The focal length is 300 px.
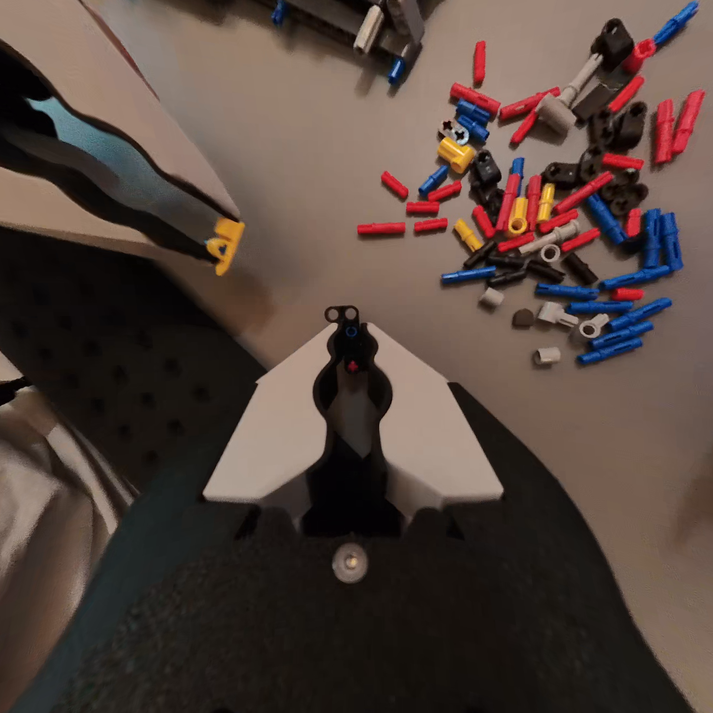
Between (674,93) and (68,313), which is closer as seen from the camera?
(674,93)

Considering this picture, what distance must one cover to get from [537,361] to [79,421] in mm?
245

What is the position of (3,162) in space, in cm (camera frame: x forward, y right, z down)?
(8.9, -10.5, -5.7)

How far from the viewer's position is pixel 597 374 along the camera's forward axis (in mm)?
137

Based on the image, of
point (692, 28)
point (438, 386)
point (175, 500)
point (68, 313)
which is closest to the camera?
point (175, 500)

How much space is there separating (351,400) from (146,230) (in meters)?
0.112

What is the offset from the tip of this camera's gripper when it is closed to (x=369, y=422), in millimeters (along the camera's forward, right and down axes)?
(5, 8, 50)

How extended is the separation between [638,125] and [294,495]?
0.614 ft

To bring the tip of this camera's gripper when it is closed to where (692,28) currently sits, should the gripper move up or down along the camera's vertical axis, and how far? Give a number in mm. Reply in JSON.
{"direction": "up", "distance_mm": 119}

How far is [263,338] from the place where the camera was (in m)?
0.166

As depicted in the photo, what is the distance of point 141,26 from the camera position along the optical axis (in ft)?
0.546

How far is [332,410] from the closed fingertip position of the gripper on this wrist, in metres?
0.047

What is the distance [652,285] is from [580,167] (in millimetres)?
60

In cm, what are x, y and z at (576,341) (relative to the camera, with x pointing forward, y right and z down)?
(13.8, 10.1, -0.7)

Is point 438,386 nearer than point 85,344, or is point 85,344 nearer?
point 438,386

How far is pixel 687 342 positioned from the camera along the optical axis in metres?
0.130

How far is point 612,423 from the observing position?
0.137m

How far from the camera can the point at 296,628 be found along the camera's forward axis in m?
0.043

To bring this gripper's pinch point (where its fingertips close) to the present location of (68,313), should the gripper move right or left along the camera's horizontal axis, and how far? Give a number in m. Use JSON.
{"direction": "left", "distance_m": 0.157}

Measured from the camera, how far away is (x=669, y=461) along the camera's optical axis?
0.440 ft

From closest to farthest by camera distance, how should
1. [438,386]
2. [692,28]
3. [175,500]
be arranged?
[175,500] < [438,386] < [692,28]

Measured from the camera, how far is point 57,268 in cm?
16.3

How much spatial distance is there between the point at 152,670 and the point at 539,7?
0.789ft

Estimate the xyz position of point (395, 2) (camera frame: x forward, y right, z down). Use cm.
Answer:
(12.3, 1.6, -14.5)

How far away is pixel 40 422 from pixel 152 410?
0.396ft

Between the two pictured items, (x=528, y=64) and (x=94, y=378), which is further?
(x=94, y=378)

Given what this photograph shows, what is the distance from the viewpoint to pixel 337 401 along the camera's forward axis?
160 millimetres
